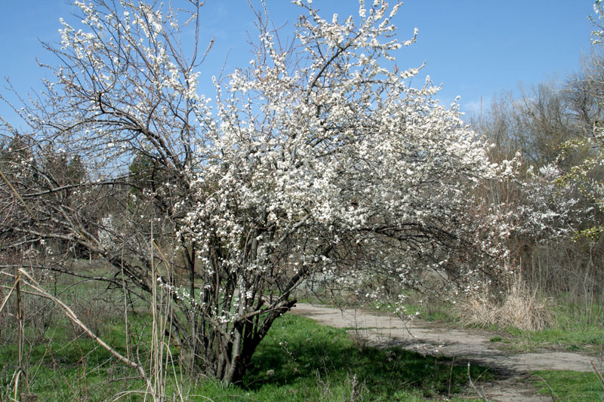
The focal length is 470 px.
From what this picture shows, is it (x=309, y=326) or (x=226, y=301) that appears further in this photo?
(x=309, y=326)

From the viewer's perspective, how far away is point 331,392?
4770 millimetres

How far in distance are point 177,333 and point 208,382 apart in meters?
0.64

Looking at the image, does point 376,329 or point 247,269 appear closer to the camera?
point 247,269

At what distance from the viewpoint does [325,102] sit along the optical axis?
196 inches

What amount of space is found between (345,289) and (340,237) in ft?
2.72

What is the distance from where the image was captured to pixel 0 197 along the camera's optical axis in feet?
15.4

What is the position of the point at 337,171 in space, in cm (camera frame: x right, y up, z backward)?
(37, 31, -494)

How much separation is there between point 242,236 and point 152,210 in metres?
1.09

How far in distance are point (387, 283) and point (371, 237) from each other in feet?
2.83

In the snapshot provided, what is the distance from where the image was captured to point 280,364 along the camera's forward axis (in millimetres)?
6754

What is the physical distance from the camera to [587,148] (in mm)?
12469

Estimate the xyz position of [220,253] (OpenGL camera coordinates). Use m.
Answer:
(-0.92, -0.59, -5.31)

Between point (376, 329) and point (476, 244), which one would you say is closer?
point (476, 244)

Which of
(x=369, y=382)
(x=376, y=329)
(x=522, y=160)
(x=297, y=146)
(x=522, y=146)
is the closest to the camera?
(x=297, y=146)

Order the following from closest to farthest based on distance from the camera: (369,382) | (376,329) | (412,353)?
1. (369,382)
2. (412,353)
3. (376,329)

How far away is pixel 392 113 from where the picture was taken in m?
5.15

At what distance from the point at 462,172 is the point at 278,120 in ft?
6.87

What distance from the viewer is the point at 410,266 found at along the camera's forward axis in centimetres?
540

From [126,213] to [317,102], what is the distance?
7.80 ft

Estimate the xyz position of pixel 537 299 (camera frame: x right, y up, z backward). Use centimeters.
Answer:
(506, -212, -1015)

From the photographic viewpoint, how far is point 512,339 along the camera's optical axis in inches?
363

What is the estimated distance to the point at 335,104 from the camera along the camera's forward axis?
497 centimetres
